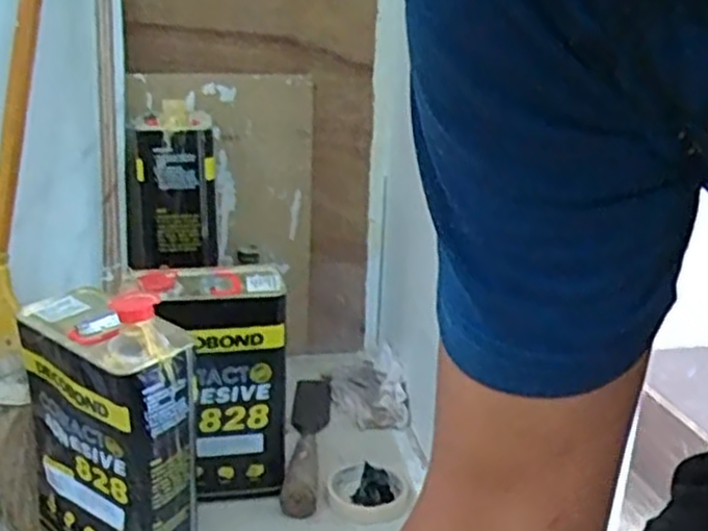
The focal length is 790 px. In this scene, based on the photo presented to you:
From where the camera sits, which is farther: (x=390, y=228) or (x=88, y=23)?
(x=390, y=228)

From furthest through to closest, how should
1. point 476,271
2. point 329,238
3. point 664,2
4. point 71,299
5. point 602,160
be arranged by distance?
point 329,238
point 71,299
point 476,271
point 602,160
point 664,2

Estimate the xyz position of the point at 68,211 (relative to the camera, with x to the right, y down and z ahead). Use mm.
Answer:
(-356, -67, 988)

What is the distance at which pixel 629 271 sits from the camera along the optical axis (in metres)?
0.254

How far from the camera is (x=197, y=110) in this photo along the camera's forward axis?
1.016 m

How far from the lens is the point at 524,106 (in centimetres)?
22.9

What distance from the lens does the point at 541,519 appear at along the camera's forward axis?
0.988 feet

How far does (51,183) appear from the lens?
0.934 metres

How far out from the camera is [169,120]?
896 mm

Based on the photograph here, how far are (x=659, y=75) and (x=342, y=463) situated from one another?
0.778 metres

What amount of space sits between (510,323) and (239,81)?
2.761ft

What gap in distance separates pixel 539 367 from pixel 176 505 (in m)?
0.541

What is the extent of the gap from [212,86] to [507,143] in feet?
2.760

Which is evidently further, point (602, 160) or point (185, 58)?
point (185, 58)

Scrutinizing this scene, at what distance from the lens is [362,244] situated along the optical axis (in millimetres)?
1193

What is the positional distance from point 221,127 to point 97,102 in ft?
0.520

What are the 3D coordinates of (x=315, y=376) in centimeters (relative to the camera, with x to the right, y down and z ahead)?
(-5.6, 16.1, 115.3)

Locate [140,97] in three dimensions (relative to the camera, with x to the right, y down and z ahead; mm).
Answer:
(-274, -215, 1020)

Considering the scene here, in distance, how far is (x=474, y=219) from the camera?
10.20 inches

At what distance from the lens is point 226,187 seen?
1.071 m

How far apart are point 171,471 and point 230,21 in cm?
60.3

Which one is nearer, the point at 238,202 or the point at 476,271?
the point at 476,271

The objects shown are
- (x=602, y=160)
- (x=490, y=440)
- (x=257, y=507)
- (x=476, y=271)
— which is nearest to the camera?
(x=602, y=160)
